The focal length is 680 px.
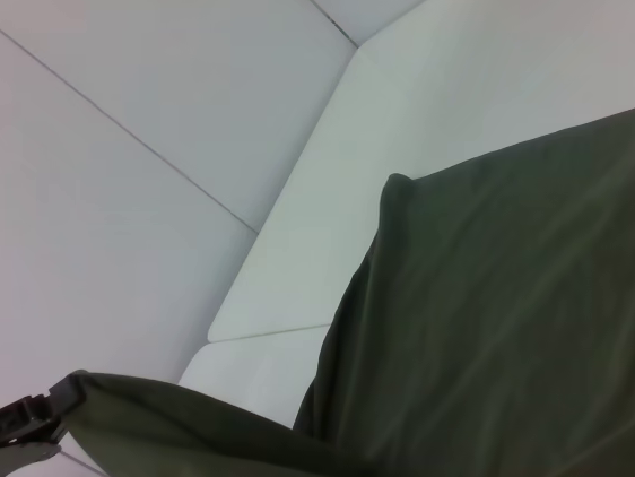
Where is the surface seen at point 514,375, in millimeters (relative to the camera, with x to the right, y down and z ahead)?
(127, 89, 448)

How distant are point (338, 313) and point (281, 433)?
189mm

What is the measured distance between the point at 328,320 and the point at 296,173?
38.8 cm

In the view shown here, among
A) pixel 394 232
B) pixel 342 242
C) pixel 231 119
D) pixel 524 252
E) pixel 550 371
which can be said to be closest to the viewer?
pixel 550 371

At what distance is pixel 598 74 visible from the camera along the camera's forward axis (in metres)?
0.594

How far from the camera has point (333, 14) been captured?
3.722 ft

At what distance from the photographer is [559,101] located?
2.016 feet

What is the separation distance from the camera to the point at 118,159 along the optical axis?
920 millimetres

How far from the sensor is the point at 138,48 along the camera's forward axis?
37.62 inches

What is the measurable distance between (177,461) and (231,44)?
0.764m

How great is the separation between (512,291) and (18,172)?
0.625 meters

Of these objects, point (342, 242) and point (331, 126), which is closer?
point (342, 242)

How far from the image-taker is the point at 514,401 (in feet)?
1.424

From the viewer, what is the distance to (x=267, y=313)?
81.4 cm

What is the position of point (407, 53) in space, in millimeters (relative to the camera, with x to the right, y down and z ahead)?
(129, -265, 986)

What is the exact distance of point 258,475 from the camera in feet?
1.350

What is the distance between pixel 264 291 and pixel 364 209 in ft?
0.570

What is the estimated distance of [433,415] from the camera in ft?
1.569

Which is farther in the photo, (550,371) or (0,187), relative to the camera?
(0,187)

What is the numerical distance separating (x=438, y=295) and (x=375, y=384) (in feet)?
0.292

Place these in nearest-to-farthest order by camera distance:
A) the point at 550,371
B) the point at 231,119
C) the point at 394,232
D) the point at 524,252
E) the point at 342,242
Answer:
1. the point at 550,371
2. the point at 524,252
3. the point at 394,232
4. the point at 342,242
5. the point at 231,119

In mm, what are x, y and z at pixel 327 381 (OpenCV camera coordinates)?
(8, 124, 593)

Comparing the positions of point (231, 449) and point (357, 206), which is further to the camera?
point (357, 206)
